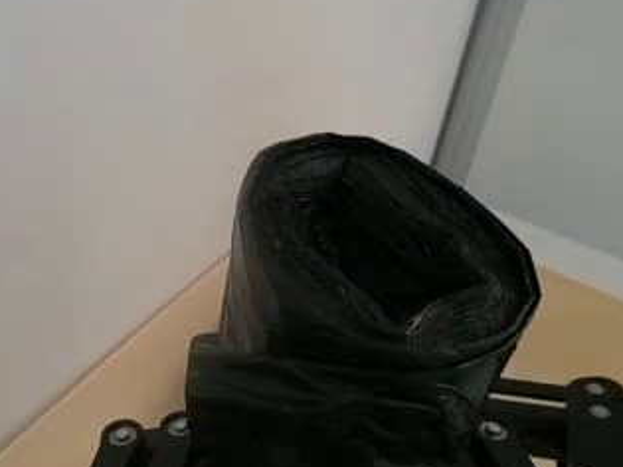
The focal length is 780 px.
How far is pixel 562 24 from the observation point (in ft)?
2.467

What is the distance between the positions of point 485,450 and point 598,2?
67.6 centimetres

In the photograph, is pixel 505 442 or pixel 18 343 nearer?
pixel 505 442

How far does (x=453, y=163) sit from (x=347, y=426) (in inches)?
29.33

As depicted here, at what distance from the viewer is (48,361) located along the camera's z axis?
12.07 inches

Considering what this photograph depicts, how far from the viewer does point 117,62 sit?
0.905 ft

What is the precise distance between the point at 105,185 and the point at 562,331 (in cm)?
29.8

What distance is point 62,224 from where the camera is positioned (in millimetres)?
281

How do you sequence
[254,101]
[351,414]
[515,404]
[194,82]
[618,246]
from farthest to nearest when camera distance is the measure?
[618,246] → [254,101] → [194,82] → [515,404] → [351,414]

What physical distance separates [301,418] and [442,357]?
23 millimetres

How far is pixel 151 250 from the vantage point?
0.352 metres

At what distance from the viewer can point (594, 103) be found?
30.21 inches

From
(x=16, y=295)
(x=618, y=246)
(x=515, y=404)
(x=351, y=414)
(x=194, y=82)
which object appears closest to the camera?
(x=351, y=414)

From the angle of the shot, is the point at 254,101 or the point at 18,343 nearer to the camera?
the point at 18,343

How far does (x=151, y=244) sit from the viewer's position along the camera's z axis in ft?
1.149

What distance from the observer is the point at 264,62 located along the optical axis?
0.384 m

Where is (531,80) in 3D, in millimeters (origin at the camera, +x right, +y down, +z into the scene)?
(213, -149, 781)

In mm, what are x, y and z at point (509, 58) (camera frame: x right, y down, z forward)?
(192, -170, 781)

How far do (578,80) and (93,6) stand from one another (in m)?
0.612

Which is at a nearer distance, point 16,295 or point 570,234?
point 16,295

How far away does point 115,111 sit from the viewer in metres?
0.286

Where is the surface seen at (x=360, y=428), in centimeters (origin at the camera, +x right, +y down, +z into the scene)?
(0.7, 2.9, 11.6)
